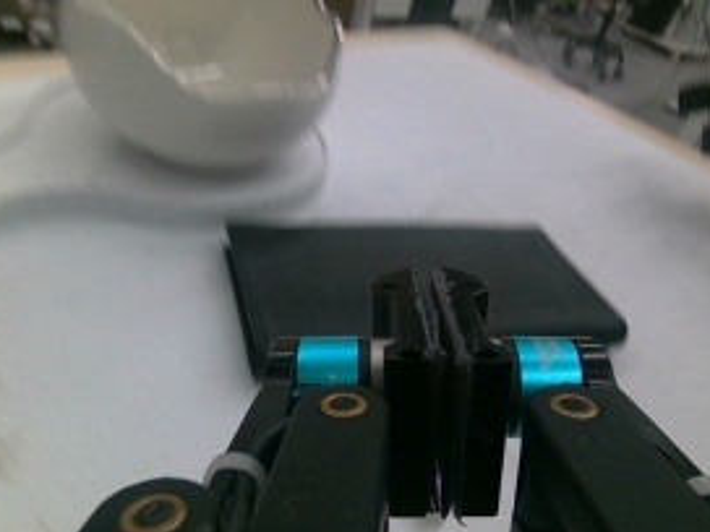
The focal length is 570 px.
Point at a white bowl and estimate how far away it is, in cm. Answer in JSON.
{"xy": [202, 87], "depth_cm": 25.1}
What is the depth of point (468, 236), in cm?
31.8
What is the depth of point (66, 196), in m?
0.268
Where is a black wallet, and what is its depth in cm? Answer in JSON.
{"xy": [306, 269], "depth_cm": 26.1}
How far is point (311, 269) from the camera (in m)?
0.262
